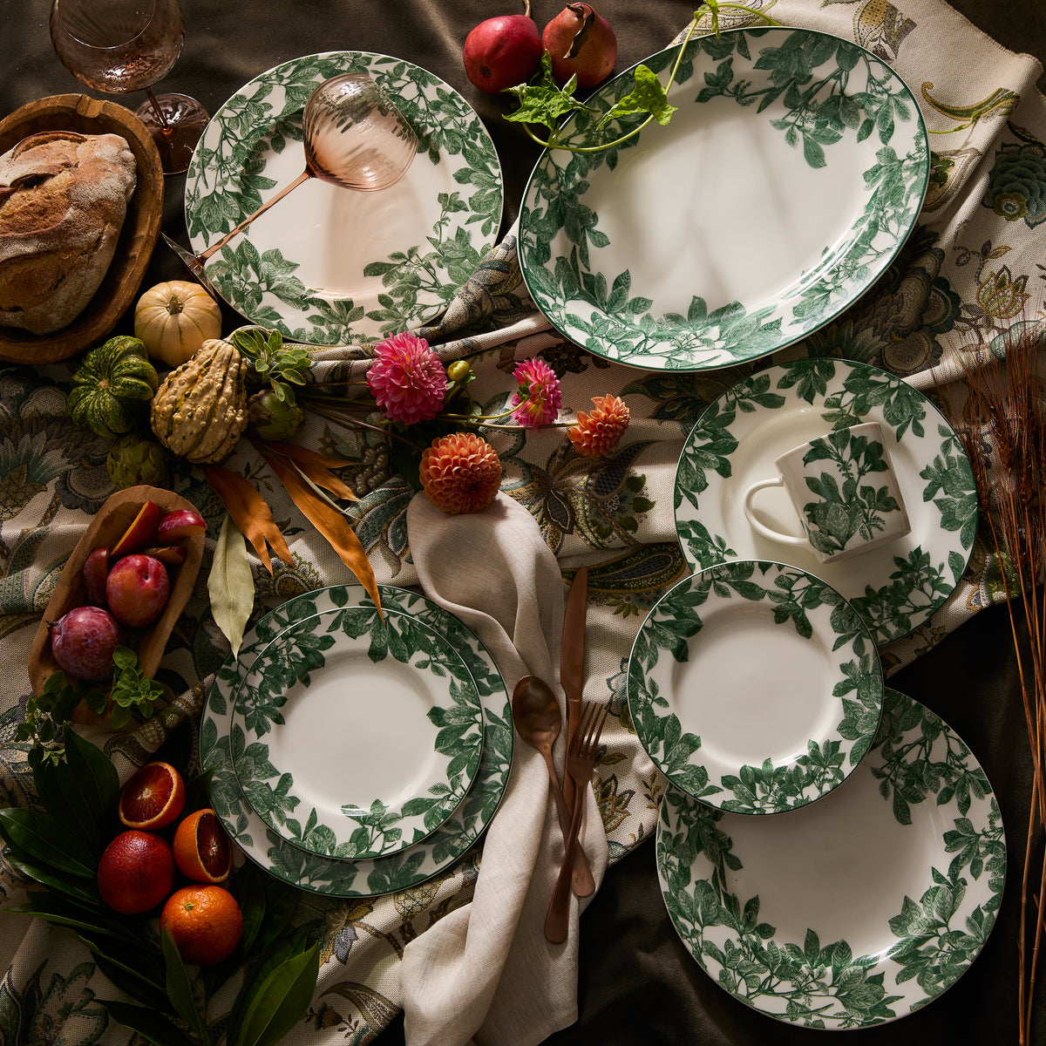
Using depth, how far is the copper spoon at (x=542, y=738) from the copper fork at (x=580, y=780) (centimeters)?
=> 4.5 centimetres.
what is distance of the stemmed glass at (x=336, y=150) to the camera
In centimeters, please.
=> 89.4 centimetres.
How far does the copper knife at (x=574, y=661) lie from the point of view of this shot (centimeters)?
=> 91.1 centimetres.
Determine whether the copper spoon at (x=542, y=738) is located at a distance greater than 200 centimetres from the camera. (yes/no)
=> No.
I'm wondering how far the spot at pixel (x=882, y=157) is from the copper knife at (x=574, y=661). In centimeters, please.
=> 49.4 centimetres.
